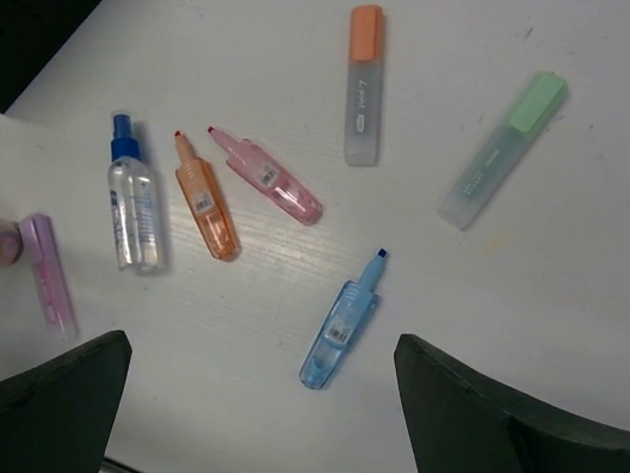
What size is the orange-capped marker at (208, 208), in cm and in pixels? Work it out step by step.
True span ≈ 11.6 cm
Edges: (176, 132), (230, 259)
Span in pixels = √((230 - 176)² + (259 - 132)²) = 138 px
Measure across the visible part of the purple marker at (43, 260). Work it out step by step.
True span ≈ 11.1 cm
Edges: (32, 215), (63, 338)
Span in pixels = √((63 - 32)² + (338 - 215)²) = 127 px
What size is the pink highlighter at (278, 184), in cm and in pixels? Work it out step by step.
True span ≈ 11.6 cm
Edges: (209, 128), (319, 218)
Span in pixels = √((319 - 209)² + (218 - 128)²) = 142 px
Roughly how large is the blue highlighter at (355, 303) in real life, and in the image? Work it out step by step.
True span ≈ 11.3 cm
Edges: (308, 387), (385, 251)
Span in pixels = √((385 - 308)² + (387 - 251)²) = 156 px
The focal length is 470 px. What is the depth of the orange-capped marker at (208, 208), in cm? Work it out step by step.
Distance from the camera = focal length × true span / span in pixels = 470 × 11.6 / 138 = 39.5 cm
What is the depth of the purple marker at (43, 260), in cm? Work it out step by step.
Distance from the camera = focal length × true span / span in pixels = 470 × 11.1 / 127 = 41.1 cm
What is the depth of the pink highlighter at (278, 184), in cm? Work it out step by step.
Distance from the camera = focal length × true span / span in pixels = 470 × 11.6 / 142 = 38.4 cm
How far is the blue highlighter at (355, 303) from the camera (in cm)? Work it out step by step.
Distance from the camera = focal length × true span / span in pixels = 470 × 11.3 / 156 = 34.0 cm
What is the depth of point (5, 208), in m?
0.430
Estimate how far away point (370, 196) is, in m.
0.347
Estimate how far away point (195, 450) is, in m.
0.373
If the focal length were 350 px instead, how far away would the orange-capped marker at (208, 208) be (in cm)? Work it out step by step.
Distance from the camera = focal length × true span / span in pixels = 350 × 11.6 / 138 = 29.4 cm
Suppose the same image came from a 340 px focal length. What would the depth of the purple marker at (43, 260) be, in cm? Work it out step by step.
Distance from the camera = focal length × true span / span in pixels = 340 × 11.1 / 127 = 29.7 cm
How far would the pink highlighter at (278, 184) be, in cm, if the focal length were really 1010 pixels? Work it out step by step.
Distance from the camera = focal length × true span / span in pixels = 1010 × 11.6 / 142 = 82.5 cm
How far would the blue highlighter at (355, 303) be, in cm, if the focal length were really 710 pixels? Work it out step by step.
Distance from the camera = focal length × true span / span in pixels = 710 × 11.3 / 156 = 51.4 cm
